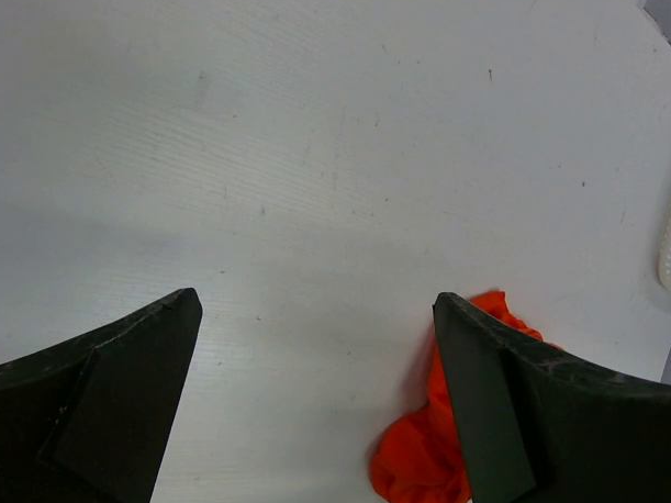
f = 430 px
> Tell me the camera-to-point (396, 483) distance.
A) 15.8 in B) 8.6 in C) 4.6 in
A
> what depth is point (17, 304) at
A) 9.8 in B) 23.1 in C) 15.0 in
A
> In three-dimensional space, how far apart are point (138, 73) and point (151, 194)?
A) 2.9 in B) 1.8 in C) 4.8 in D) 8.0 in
A
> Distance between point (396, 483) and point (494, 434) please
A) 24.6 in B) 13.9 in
B
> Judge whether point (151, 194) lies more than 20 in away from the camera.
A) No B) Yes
A
